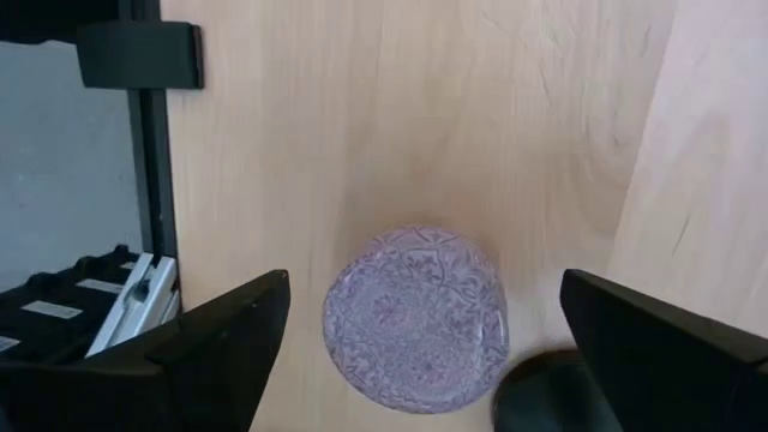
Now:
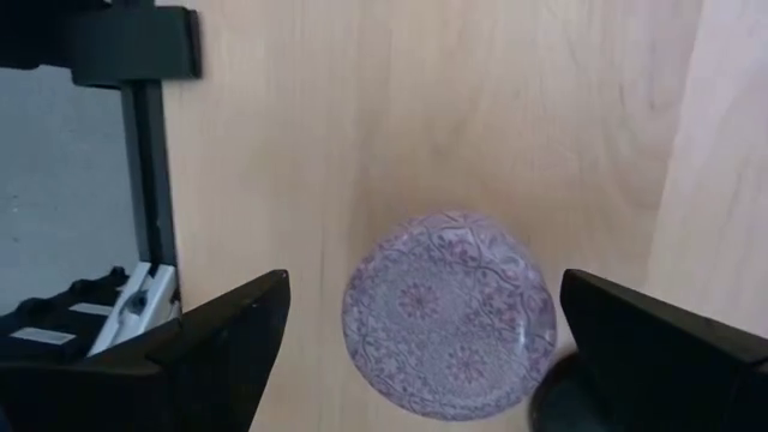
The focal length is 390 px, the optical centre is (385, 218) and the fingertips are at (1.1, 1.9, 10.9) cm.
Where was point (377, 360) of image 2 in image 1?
[351, 359]
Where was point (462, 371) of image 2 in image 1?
[425, 372]
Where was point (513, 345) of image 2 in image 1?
[469, 353]
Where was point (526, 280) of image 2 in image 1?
[482, 298]
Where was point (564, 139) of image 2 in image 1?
[535, 167]
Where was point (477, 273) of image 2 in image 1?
[440, 290]
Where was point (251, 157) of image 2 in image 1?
[248, 163]
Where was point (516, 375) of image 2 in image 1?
[471, 378]
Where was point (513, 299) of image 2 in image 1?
[470, 314]
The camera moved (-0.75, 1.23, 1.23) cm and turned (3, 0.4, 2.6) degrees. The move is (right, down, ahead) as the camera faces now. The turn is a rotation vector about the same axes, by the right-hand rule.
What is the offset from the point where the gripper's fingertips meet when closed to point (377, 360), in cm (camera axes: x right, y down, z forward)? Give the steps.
Same point in image 1: (351, 359)
Lens distortion: small
Corrected for the turn = (351, 359) rotated by (-3, -0.4, -2.6) degrees = (355, 384)
Shift in y = 384 - 360 = 24 px
Pixels from centre = 384 - 218 = 166 px
Depth = (focal length * move down - pixels from centre * move ahead) / shift = (390 * 1.23 - 166 * 1.23) / 24 = (479.7 - 204.18) / 24 = 275.52 / 24 = 11.5 cm
Right of the camera = (x - centre x) * depth / focal length = (377 - 385) * 11.5 / 390 = -0.2 cm
Down from the camera = (y - centre y) * depth / focal length = (360 - 218) * 11.5 / 390 = 4.2 cm
Offset = (right, down, depth) - fingertips = (-0.2, 4.2, 11.5) - (1.1, 1.9, 10.9) = (-1.3, 2.3, 0.6) cm
Between the fingers? no
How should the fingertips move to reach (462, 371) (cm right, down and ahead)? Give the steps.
Same point in image 1: (425, 372)
Lens distortion: small
Corrected for the turn = (425, 372) rotated by (-3, -0.4, -2.6) degrees = (431, 394)
Shift in x = 431 - 462 = -31 px
Pixels from centre = 431 - 385 = 46 px
Depth = (focal length * move right - pixels from centre * move ahead) / shift = (390 * (-0.75) - 46 * 1.23) / (-31) = (-292.5 - 56.58) / (-31) = -349.08 / (-31) = 11.3 cm
Right of the camera = (x - centre x) * depth / focal length = (462 - 385) * 11.3 / 390 = 2.2 cm
Down from the camera = (y - centre y) * depth / focal length = (371 - 218) * 11.3 / 390 = 4.4 cm
Offset = (right, down, depth) - fingertips = (2.2, 4.4, 11.3) - (1.1, 1.9, 10.9) = (1.1, 2.5, 0.4) cm
Between the fingers? no
